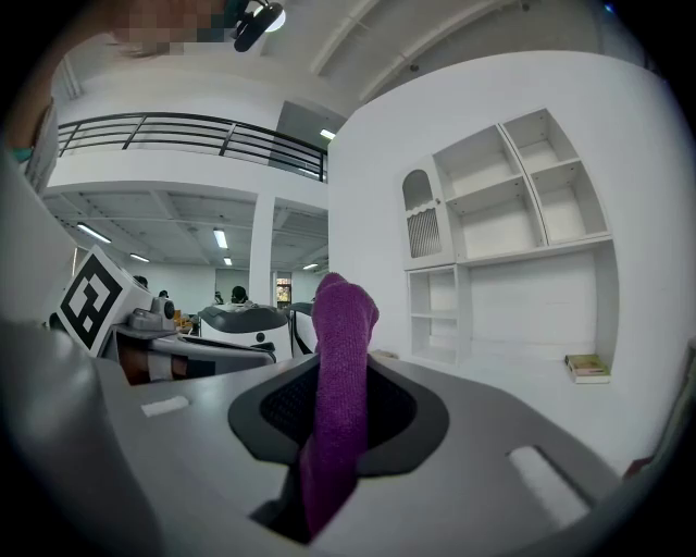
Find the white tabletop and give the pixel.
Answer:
(512,369)

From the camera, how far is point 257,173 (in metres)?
1.77

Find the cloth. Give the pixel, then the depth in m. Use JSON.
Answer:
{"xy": [338, 360], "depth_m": 0.077}

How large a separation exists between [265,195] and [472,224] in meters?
2.12

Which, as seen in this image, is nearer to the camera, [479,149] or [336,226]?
[479,149]

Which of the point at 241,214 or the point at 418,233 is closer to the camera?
the point at 418,233

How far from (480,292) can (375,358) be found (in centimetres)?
101.1

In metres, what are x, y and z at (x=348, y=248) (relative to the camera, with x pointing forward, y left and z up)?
(1.857, -0.028, 0.277)

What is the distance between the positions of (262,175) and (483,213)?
7.616 feet

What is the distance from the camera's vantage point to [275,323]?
0.92m

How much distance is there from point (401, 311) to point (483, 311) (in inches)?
22.91

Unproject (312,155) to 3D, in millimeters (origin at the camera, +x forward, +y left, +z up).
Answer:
(2486, 580, 2054)

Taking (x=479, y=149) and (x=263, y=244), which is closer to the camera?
(x=479, y=149)

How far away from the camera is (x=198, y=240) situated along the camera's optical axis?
3400 mm

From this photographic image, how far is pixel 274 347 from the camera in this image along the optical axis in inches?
34.57

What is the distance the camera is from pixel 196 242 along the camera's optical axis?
3.46m

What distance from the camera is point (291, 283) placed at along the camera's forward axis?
17.818ft

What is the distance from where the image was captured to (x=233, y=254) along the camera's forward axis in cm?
439.7

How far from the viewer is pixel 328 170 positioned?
238.4 centimetres
